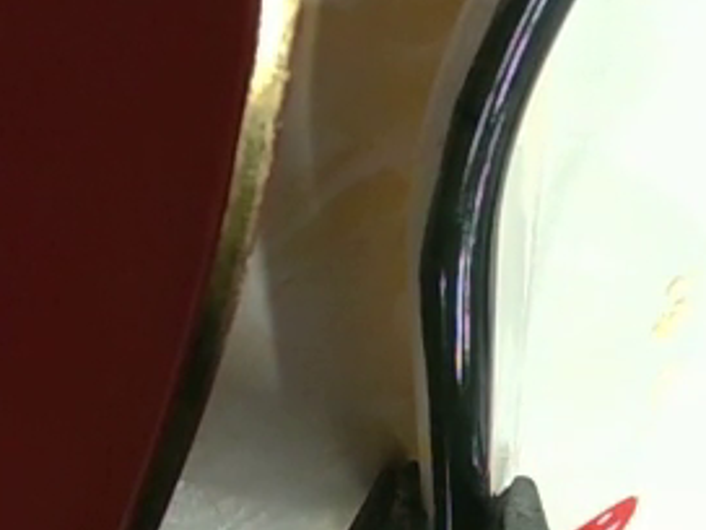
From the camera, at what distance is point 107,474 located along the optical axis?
7.1cm

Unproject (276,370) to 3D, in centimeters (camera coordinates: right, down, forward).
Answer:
(-0.8, 1.1, 11.8)

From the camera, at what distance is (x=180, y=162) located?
0.061 metres

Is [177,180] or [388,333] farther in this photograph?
[388,333]

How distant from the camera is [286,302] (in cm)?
11.2

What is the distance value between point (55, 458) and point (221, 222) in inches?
0.90

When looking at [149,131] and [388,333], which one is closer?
[149,131]

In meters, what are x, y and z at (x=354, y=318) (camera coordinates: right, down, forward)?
(0.000, 0.006, 0.120)

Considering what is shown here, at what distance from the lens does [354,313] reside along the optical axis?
0.119m

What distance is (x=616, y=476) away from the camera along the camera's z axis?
0.182 meters

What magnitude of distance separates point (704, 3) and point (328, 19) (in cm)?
4.6

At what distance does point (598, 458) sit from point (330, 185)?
8.8 centimetres

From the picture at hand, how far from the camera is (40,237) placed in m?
0.069

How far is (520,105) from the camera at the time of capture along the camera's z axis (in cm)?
10.4

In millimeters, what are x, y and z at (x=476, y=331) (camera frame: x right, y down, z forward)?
(13, 7, 114)

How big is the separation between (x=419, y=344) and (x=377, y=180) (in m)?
0.021

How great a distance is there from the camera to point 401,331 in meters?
0.126

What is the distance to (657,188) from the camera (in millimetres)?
134

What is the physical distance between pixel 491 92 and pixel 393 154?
1.1 cm
